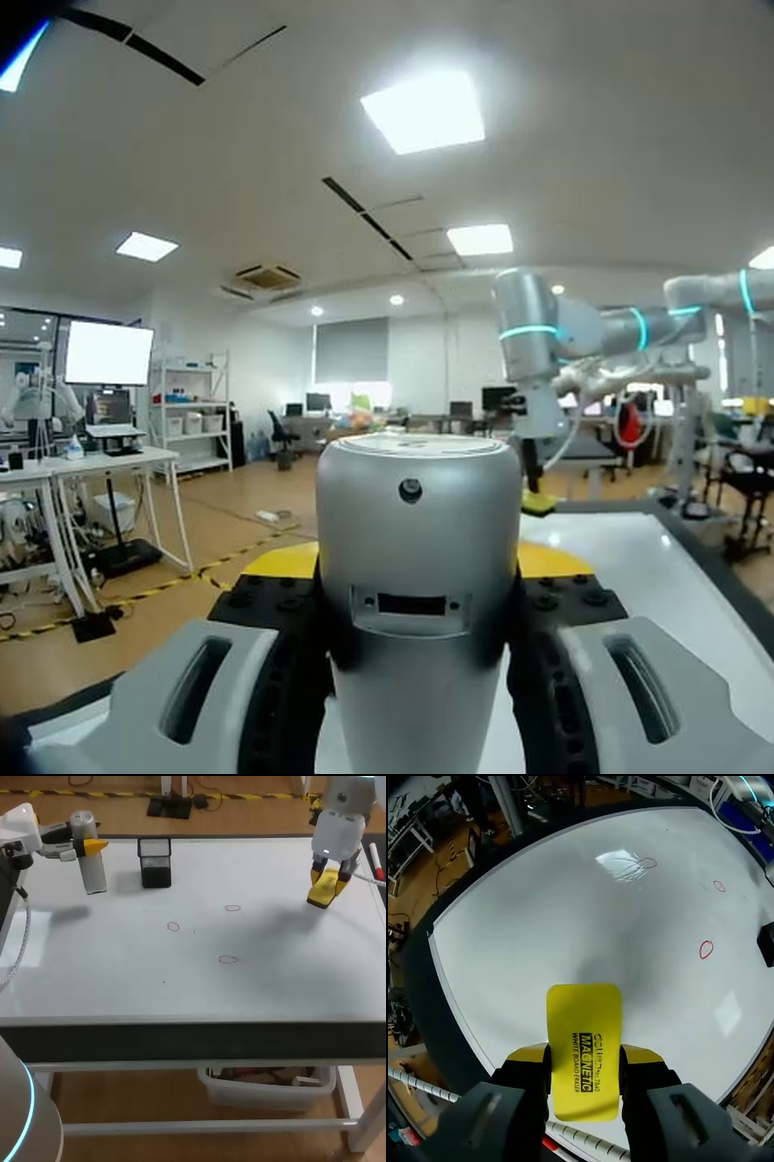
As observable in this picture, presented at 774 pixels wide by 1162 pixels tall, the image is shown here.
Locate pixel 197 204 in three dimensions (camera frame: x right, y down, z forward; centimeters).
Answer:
(-164.4, -154.2, 226.7)

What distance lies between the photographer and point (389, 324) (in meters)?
5.78

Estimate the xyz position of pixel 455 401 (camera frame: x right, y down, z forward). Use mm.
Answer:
(1049, 235, 5171)

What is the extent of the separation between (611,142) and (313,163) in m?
2.04

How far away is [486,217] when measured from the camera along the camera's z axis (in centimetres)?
272.2

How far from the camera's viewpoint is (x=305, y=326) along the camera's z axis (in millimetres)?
6439

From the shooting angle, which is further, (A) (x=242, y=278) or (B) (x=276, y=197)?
(A) (x=242, y=278)

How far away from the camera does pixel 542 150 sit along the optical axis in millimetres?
1717

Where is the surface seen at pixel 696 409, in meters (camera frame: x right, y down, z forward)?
(1.964, 0.122, 1.521)

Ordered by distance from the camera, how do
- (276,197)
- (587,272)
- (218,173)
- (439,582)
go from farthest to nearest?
(587,272) → (276,197) → (218,173) → (439,582)

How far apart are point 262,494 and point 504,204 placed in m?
3.75

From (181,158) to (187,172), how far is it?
16.0 centimetres

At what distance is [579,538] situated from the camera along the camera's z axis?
513 mm

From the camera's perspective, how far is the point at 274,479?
415.5cm

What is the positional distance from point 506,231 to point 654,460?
12.753 feet

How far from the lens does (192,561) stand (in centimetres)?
175.6

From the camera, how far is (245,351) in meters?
5.41

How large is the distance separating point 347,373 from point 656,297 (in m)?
5.33

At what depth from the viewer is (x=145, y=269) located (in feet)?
10.85

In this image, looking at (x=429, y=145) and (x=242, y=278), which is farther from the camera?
(x=242, y=278)

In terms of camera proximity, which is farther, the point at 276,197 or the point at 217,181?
the point at 276,197

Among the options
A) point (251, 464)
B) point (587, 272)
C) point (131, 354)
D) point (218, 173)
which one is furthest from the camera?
point (251, 464)

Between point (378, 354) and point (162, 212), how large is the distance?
4163 millimetres
